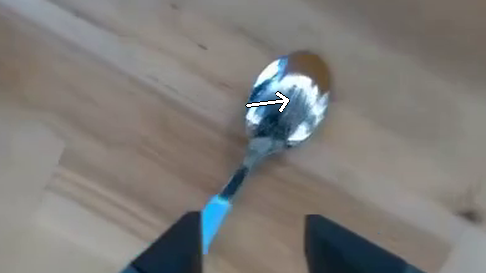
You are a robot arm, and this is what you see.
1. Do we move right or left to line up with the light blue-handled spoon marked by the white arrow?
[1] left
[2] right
2
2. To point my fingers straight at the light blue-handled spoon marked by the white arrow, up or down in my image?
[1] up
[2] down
1
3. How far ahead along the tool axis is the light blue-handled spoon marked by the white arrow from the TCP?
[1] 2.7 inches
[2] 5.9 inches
1
